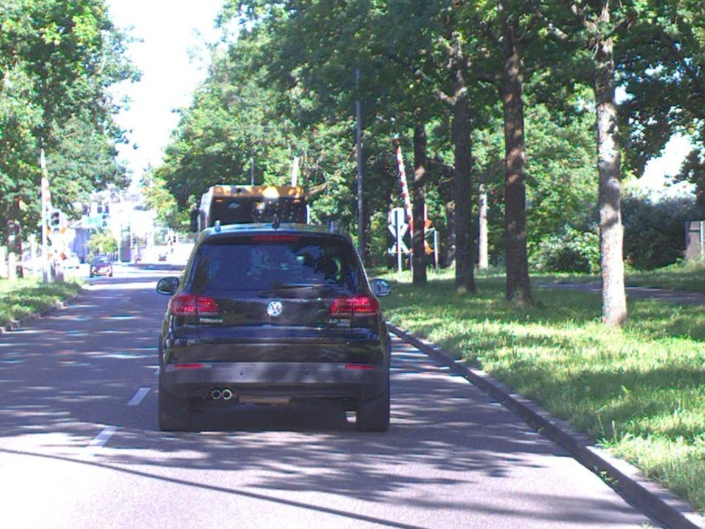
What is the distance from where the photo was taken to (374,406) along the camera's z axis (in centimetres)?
2103

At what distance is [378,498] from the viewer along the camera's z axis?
1612cm

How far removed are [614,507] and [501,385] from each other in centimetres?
1256

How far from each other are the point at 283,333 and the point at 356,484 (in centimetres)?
335

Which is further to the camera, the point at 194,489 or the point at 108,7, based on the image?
the point at 108,7

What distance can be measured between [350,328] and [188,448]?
1.52m

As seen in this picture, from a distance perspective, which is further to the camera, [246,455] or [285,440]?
[285,440]

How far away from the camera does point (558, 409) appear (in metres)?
23.4

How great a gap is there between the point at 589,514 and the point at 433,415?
8.52m

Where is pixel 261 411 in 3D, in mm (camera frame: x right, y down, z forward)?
(-701, 1120, 20822)

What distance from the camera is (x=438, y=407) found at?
81.8 ft

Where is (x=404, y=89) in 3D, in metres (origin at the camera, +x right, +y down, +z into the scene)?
(1.35, -4.48, 69.75)

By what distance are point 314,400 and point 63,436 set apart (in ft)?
6.95

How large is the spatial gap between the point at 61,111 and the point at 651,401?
45701mm

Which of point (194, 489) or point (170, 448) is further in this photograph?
point (170, 448)

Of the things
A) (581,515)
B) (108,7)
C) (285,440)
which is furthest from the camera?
(108,7)

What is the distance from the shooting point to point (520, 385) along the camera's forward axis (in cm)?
2681

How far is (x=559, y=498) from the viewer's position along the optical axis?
16.2 m

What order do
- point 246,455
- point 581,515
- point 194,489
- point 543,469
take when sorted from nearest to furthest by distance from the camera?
point 581,515 < point 194,489 < point 543,469 < point 246,455

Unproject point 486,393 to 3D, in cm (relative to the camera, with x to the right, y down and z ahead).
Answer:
(133, 128, 2685)

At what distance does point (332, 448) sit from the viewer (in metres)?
19.9

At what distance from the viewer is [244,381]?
66.3 ft

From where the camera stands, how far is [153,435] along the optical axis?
2094 cm
